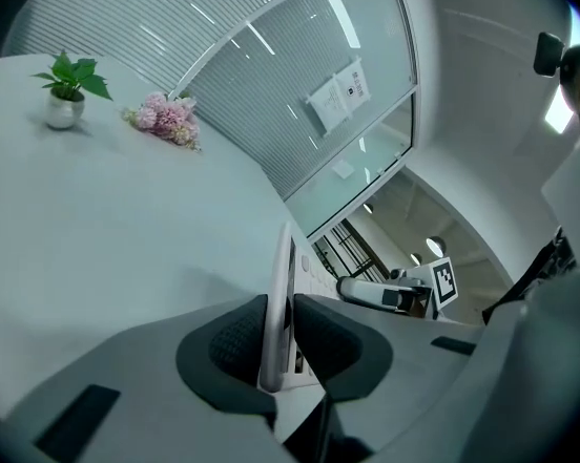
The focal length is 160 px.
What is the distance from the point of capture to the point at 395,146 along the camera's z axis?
180.3 centimetres

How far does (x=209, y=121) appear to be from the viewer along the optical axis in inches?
26.28

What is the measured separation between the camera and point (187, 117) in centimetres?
26.9

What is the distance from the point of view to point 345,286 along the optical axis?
0.191m

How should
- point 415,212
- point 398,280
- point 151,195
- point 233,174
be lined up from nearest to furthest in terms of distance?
point 151,195 < point 398,280 < point 233,174 < point 415,212

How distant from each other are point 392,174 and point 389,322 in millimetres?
2527

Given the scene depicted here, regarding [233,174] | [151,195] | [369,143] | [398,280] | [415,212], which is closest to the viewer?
[151,195]

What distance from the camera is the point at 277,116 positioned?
2.687ft

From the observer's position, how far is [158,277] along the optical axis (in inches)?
4.89

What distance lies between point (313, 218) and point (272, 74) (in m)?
1.785

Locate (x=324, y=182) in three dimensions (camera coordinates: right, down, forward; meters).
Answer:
(0.472, -0.671, 2.083)

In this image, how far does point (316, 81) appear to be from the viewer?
0.724m

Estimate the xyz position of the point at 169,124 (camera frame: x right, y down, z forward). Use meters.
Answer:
(-0.251, -0.223, 0.237)

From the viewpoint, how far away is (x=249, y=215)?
377mm

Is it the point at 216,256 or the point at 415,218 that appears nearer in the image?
the point at 216,256

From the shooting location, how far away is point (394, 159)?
1875mm

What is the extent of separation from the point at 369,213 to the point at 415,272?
4.399m

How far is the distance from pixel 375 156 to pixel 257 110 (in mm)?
1809

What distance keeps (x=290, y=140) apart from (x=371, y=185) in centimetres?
150.5

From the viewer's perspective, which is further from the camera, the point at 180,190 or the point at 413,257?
the point at 413,257

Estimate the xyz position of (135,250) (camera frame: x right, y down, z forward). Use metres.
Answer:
(-0.152, 0.022, 0.117)

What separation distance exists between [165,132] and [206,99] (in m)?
0.566

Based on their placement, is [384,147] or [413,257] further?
[413,257]
